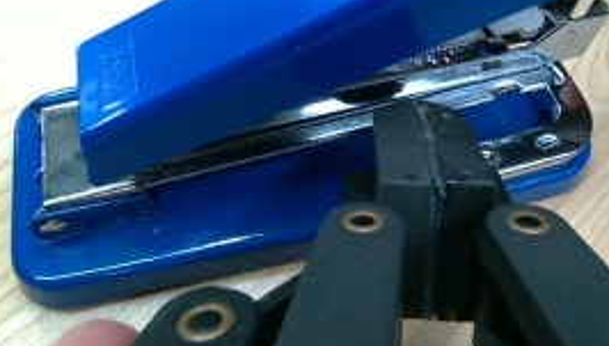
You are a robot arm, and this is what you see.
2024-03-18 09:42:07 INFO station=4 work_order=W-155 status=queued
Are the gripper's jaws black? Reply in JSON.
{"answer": "yes"}

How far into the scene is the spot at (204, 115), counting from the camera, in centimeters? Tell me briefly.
The depth is 8.6 cm.

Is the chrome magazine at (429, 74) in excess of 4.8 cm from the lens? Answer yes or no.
Yes.

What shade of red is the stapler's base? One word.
Blue

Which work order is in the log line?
The work order is W-155.

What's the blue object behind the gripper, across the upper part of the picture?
It's a stapler.

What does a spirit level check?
Whether a surface is level

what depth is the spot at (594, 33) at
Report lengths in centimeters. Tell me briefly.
I'd say 10.4 cm.

